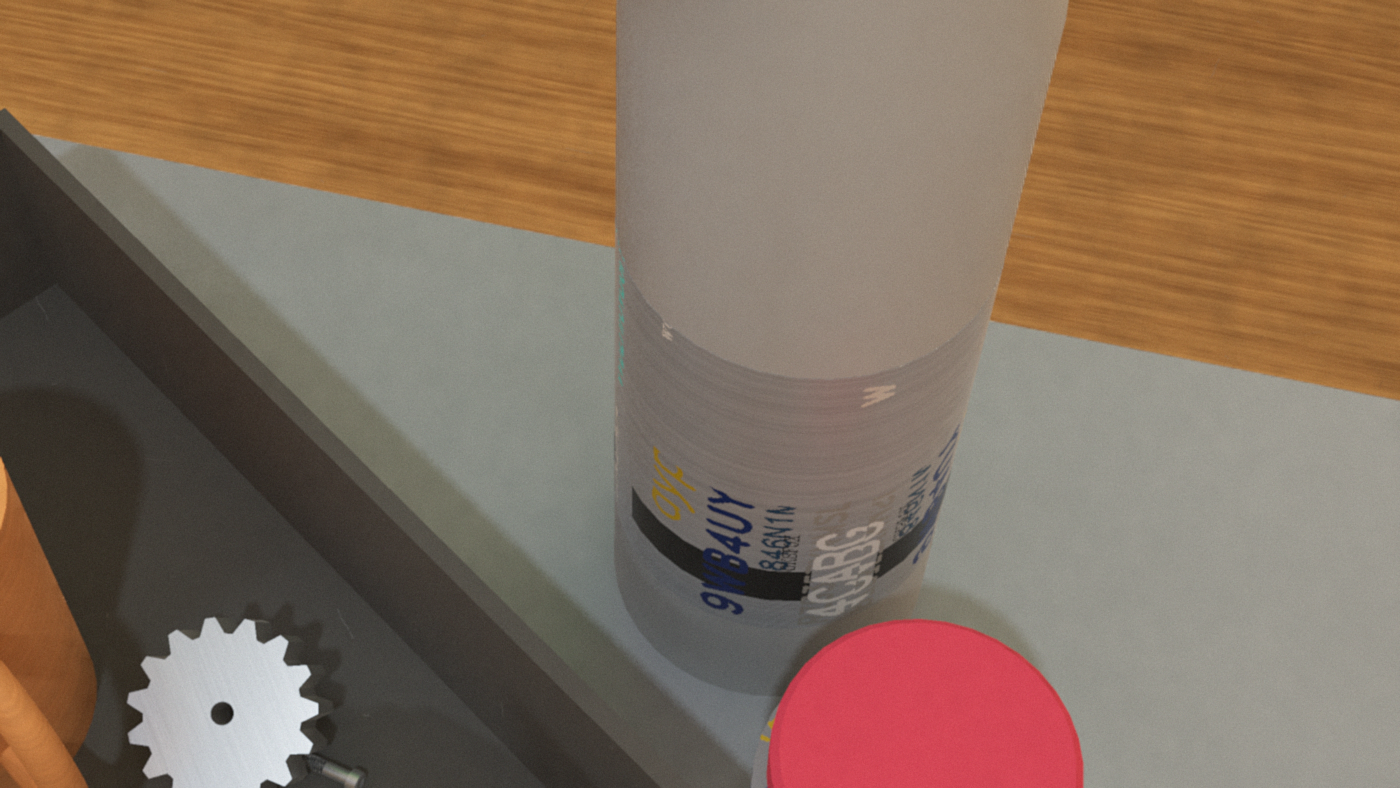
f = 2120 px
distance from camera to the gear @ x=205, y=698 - 536 millimetres
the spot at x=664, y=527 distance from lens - 528 millimetres
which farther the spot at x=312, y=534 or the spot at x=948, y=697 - the spot at x=312, y=534
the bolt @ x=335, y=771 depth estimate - 554 millimetres
